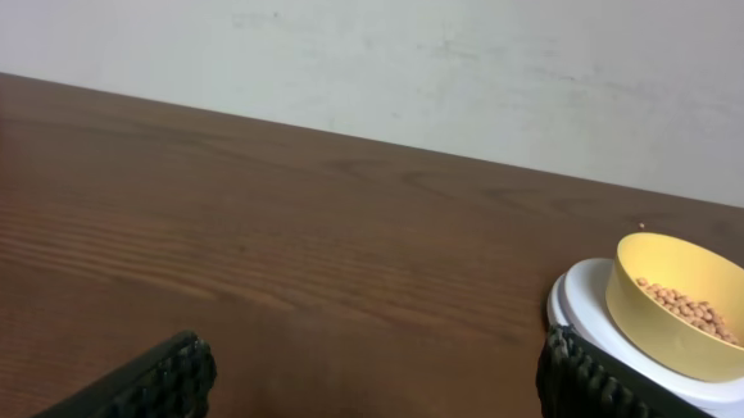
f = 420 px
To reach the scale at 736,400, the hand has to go right.
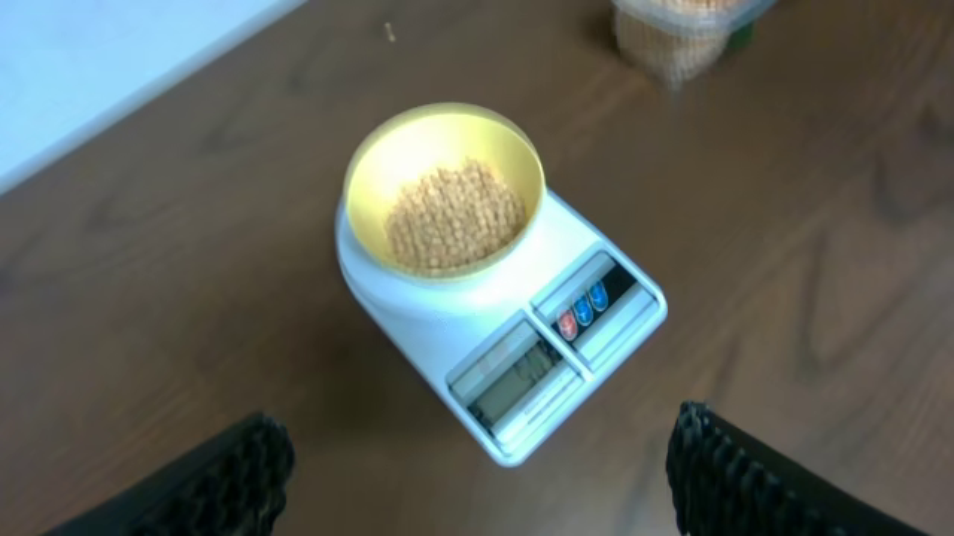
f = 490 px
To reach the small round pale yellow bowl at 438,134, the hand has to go left.
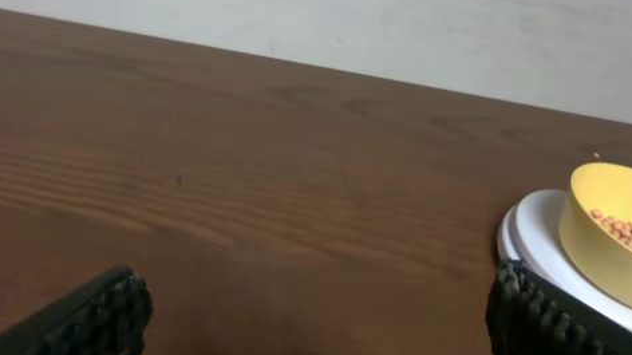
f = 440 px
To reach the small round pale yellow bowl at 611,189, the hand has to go right.
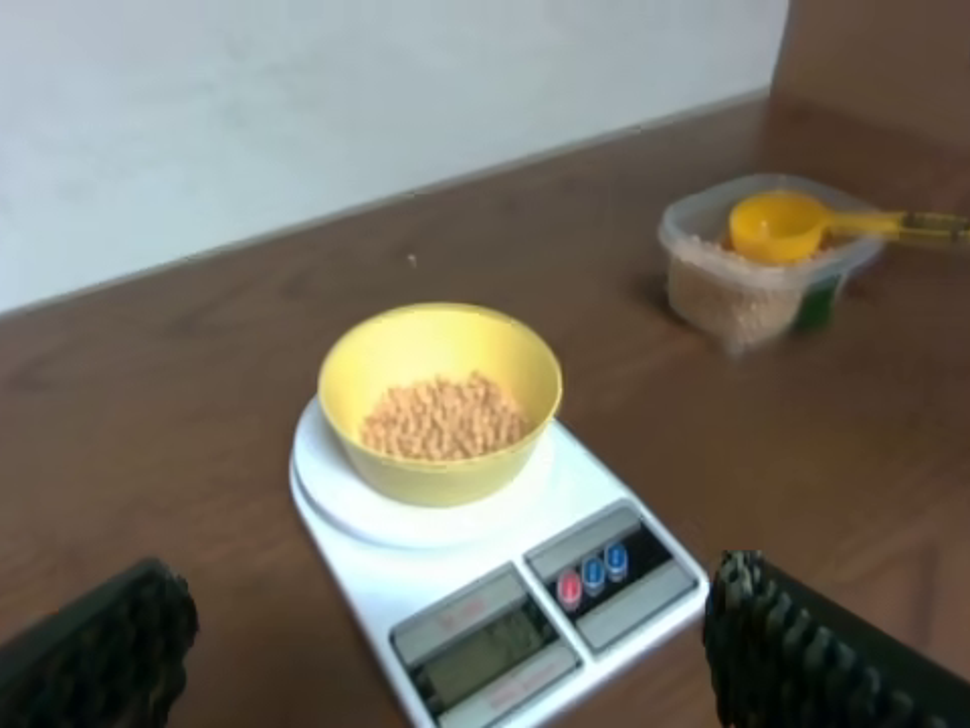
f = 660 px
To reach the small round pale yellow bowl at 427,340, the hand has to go left.
